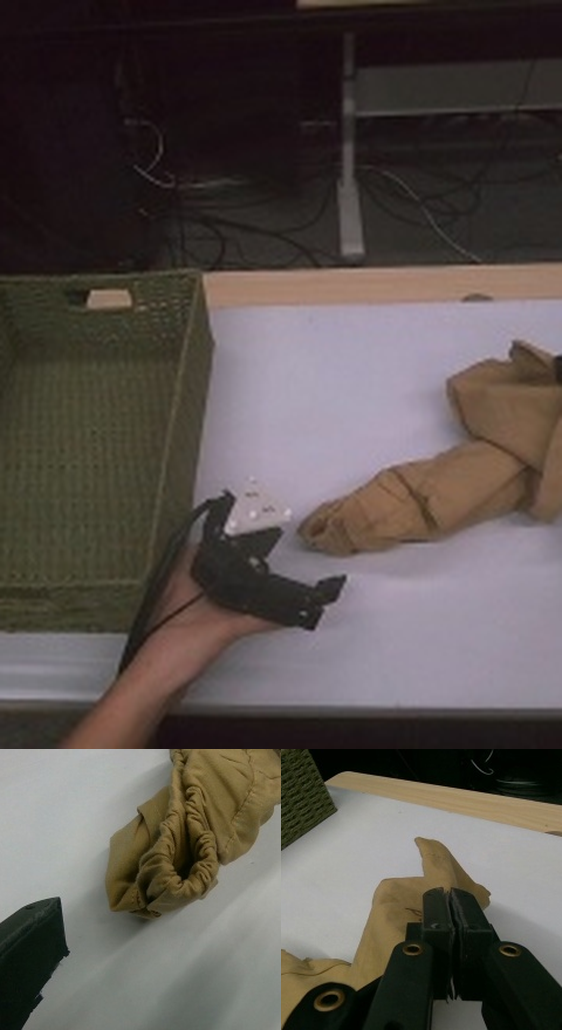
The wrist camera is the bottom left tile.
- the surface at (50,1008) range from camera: 11.7 centimeters
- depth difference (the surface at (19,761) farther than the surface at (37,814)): 2.8 centimeters
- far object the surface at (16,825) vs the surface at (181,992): the surface at (16,825)
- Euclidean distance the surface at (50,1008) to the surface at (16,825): 11.6 centimeters
